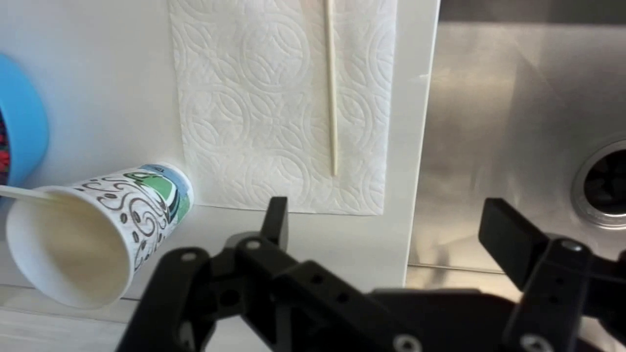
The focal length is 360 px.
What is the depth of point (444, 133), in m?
0.64
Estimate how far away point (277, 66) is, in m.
0.29
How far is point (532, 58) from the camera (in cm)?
58.9
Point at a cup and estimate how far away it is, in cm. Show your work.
Location: (81, 248)
Opposite edges: (92, 178), (117, 298)
Apparent size = √((117 − 92)² + (298 − 178)²) = 123 px
True size ≈ 8.3 cm
Depth = focal length × true size ÷ apparent size = 360 × 8.3 ÷ 123 = 24.3 cm
